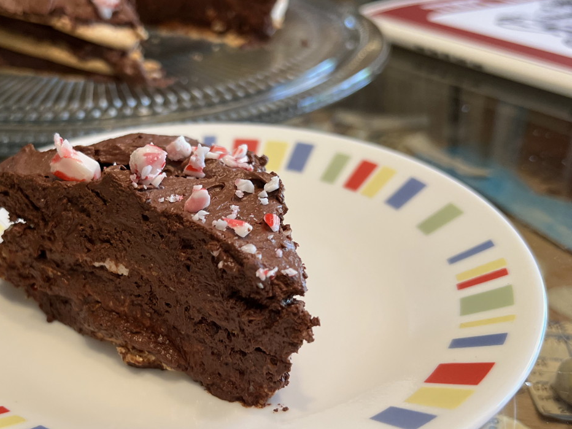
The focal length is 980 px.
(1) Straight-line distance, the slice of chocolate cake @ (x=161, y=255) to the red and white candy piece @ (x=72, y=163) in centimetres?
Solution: Between the slice of chocolate cake @ (x=161, y=255) and the red and white candy piece @ (x=72, y=163), the distance is 3.3 centimetres.
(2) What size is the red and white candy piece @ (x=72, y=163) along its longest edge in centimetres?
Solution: The physical length of the red and white candy piece @ (x=72, y=163) comes to roughly 1.5 centimetres.
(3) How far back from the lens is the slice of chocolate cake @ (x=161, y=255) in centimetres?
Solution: In camera coordinates, the slice of chocolate cake @ (x=161, y=255) has a depth of 24.8 centimetres.
